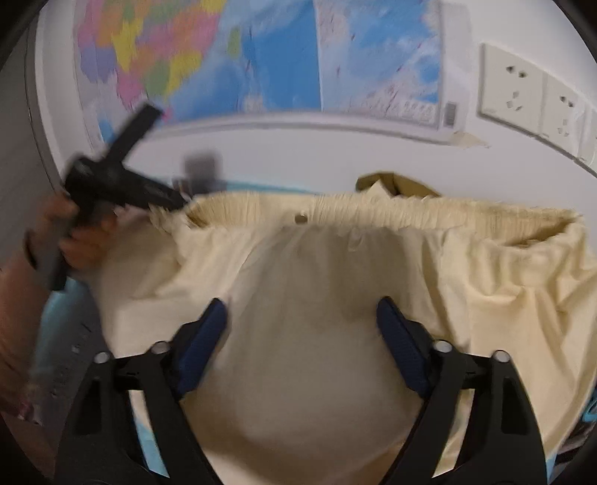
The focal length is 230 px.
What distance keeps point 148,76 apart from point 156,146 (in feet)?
0.510

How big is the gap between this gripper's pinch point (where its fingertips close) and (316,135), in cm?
21.6

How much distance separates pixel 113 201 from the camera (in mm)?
176

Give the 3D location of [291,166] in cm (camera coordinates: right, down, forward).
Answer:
(-1.2, -10.6, 30.5)

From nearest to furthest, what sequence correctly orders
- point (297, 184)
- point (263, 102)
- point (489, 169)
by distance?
point (489, 169), point (263, 102), point (297, 184)

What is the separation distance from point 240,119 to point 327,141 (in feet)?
0.425

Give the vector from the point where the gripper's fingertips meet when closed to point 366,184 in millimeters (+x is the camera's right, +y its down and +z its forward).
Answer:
(78, -108, 137)

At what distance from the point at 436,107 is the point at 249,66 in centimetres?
22.6

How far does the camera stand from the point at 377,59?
0.564ft

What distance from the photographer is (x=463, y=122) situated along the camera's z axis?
174mm

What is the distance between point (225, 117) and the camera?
0.289m

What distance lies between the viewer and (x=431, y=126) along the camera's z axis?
7.70 inches

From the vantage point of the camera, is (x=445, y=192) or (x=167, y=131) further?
(x=167, y=131)

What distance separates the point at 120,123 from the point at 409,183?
0.620m

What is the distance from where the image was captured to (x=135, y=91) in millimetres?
297

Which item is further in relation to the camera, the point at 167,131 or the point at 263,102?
the point at 167,131

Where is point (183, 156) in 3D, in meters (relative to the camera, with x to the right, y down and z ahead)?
(-0.220, -0.165, 0.372)

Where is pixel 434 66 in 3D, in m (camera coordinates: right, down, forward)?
(0.134, -0.178, 0.150)

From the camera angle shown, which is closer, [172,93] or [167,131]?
[172,93]

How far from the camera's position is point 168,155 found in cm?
38.6

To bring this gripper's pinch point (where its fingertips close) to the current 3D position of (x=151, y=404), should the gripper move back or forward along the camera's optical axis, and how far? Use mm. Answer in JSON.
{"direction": "back", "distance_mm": 86}

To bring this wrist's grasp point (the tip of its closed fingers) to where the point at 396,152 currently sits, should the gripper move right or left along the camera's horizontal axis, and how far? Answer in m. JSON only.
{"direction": "right", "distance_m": 0.108}

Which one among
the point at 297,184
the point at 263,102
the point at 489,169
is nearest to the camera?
the point at 489,169

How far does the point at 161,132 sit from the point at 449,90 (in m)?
0.467

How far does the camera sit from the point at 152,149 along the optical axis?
393mm

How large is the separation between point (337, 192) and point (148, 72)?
1.347ft

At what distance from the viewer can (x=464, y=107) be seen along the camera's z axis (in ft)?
0.533
